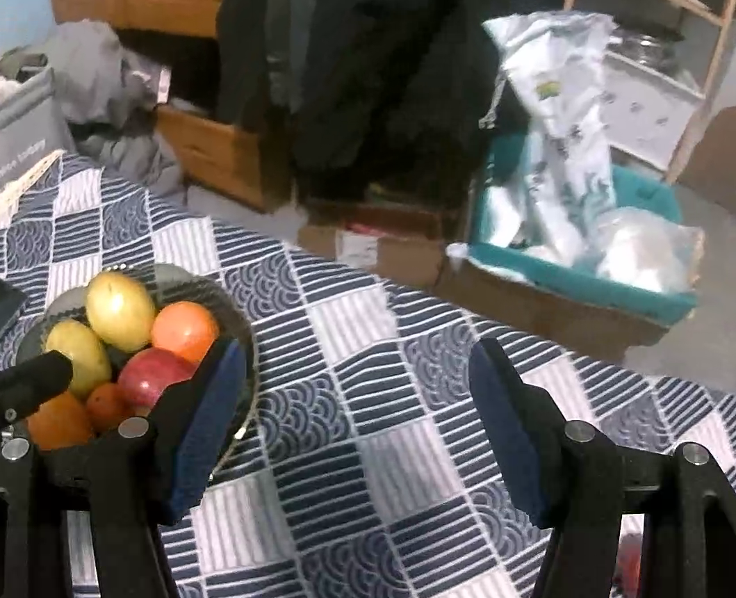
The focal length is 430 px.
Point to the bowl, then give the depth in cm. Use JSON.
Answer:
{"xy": [207, 293], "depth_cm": 38.0}

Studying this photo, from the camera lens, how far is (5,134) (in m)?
0.43

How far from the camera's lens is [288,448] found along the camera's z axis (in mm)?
318

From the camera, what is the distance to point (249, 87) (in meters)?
0.62

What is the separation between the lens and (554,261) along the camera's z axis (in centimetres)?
54.7

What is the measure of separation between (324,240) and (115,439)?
0.72 m

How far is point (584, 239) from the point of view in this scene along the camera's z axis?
55.1 cm

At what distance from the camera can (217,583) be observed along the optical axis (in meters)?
0.24

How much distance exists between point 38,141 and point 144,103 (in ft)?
1.32

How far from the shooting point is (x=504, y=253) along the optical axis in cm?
51.7

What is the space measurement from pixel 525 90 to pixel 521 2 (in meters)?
0.16

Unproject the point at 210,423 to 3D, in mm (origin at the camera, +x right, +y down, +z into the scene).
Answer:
(-35, 29, 89)

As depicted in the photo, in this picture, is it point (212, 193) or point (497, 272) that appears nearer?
point (497, 272)

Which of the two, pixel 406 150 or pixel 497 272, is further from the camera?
pixel 406 150

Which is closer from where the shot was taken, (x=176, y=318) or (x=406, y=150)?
(x=176, y=318)

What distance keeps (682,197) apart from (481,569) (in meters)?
1.59

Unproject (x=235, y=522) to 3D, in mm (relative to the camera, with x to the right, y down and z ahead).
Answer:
(-95, 170, 279)

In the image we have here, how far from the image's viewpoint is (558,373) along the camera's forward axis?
37.9 centimetres

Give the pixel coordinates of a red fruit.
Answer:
(626, 559)
